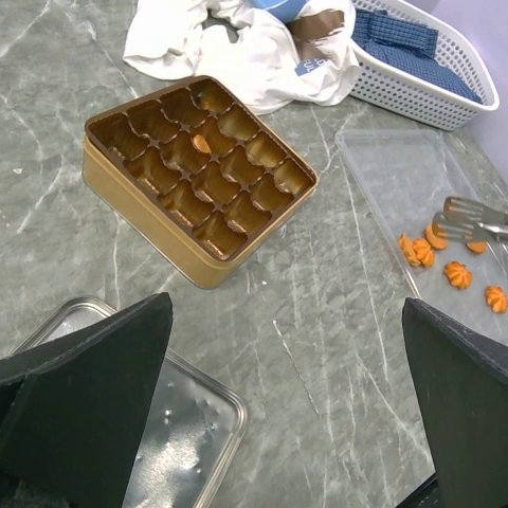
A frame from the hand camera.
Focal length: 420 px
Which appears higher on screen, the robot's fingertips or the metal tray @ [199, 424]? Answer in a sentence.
The robot's fingertips are higher in the photo.
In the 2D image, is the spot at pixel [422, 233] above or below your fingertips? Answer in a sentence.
The spot at pixel [422, 233] appears above the fingertips in the 2D image.
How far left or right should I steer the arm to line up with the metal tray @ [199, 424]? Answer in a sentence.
Measured left/right from the fingertips, the metal tray @ [199, 424] sits 3.2 in to the left.
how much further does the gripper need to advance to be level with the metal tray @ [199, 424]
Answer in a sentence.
Looking down the gripper's axis, the fingertips are behind the metal tray @ [199, 424] by 1.2 in.
